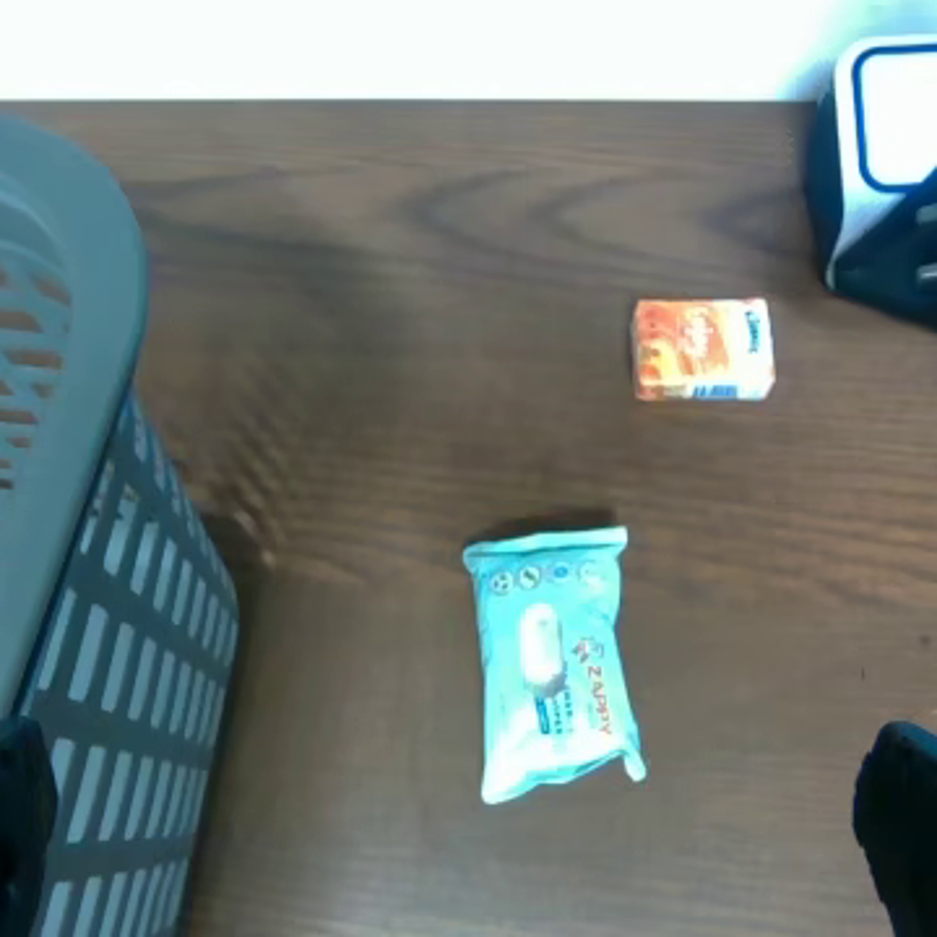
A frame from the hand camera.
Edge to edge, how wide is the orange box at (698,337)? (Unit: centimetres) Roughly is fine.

8

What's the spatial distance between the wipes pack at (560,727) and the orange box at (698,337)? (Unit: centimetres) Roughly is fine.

23

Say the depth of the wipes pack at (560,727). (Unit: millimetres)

392

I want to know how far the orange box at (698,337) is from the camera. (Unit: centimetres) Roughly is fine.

48

